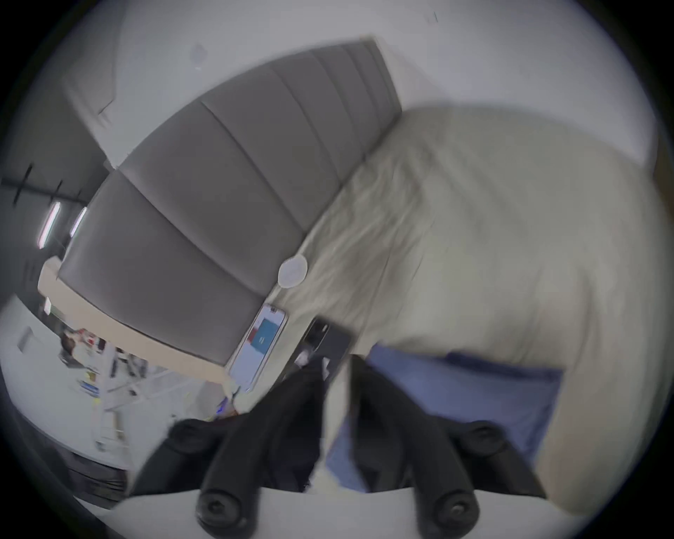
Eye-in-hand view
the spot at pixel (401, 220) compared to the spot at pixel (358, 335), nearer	The spot at pixel (358, 335).
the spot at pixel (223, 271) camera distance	29.2 cm.
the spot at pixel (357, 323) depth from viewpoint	27.8 cm.
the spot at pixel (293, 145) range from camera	33.8 cm.
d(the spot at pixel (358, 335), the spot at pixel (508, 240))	27.8 cm.
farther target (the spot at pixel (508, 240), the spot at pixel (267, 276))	The spot at pixel (267, 276).
